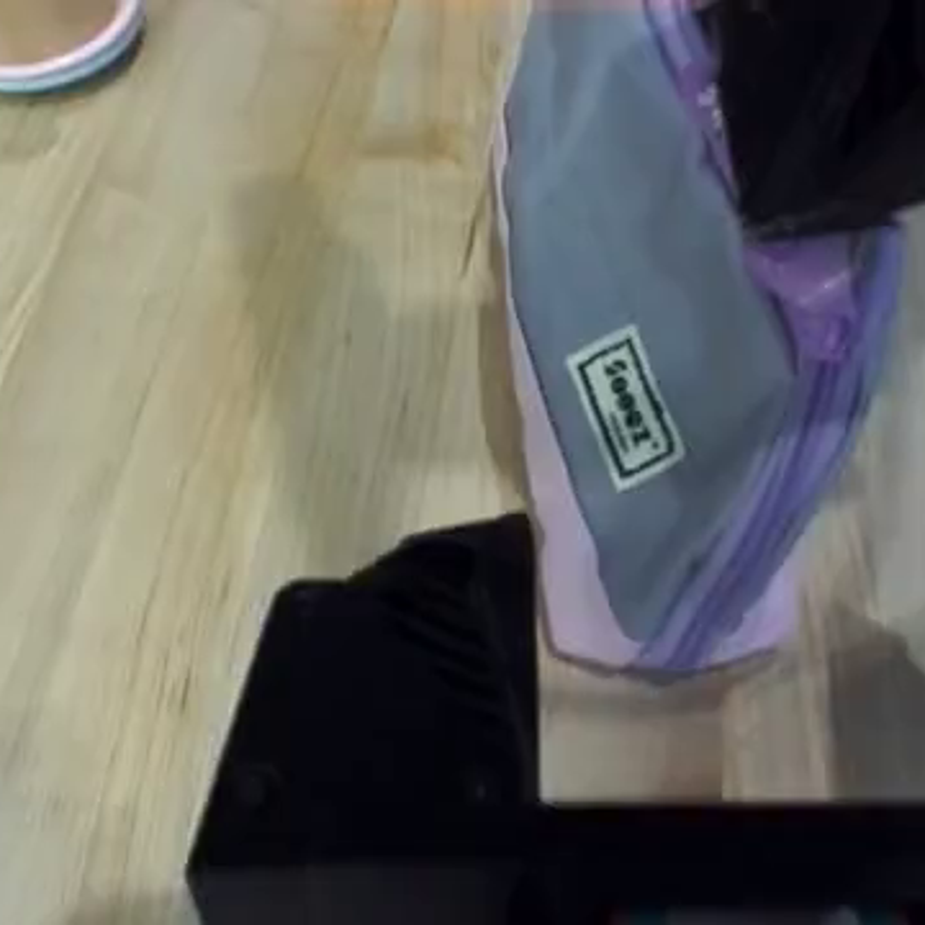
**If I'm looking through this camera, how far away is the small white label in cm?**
23.7 cm from the camera.

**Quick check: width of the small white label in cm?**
I'd estimate 1.9 cm.

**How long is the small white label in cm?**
Roughly 4.0 cm at its longest.

